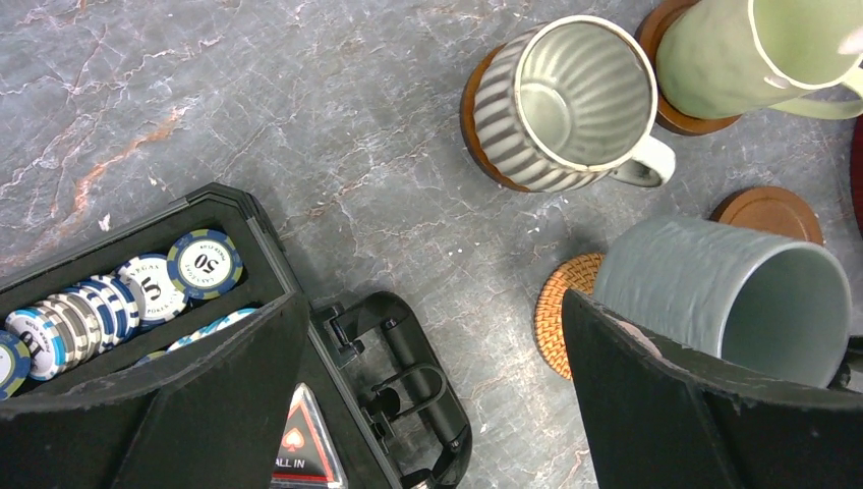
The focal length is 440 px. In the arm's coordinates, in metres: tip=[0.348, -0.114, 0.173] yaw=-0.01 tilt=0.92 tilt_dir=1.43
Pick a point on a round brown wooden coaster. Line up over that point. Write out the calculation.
Round brown wooden coaster: at (573, 275)
Spot straight below the gripper: (396, 278)
Gap right in the picture ≈ 0.132 m
Gap up in the picture ≈ 0.001 m
Picture right, in the arm's axes = (cos(yaw), sin(yaw)) = (cos(-0.01), sin(-0.01)) = (1.000, -0.010)
Picture up, in the arm's axes = (-sin(yaw), cos(yaw)) = (0.010, 1.000)
Move = gap right × picture right + gap up × picture up = 0.132 × (1.000, -0.010) + 0.001 × (0.010, 1.000) = (0.132, 0.000) m
Goal = tip + move = (0.348, -0.114) + (0.132, 0.000) = (0.480, -0.114) m
Length of the move = √(0.132² + 0.000²) = 0.132 m
Lined up before moving (within 0.02 m)? 0.132 ≥ 0.02, so no
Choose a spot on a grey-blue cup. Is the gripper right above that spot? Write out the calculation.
Grey-blue cup: at (721, 279)
Spot straight below the gripper: (396, 278)
Gap right in the picture ≈ 0.141 m
Gap up in the picture ≈ 0.004 m
Picture right, in the arm's axes = (cos(yaw), sin(yaw)) = (cos(-0.01), sin(-0.01)) = (1.000, -0.010)
Picture up, in the arm's axes = (-sin(yaw), cos(yaw)) = (0.010, 1.000)
Move = gap right × picture right + gap up × picture up = 0.141 × (1.000, -0.010) + 0.004 × (0.010, 1.000) = (0.141, 0.003) m
Goal = tip + move = (0.348, -0.114) + (0.141, 0.003) = (0.489, -0.111) m
Length of the move = √(0.141² + 0.003²) = 0.141 m
Lined up (within 0.02 m)? 0.141 ≥ 0.02, so no
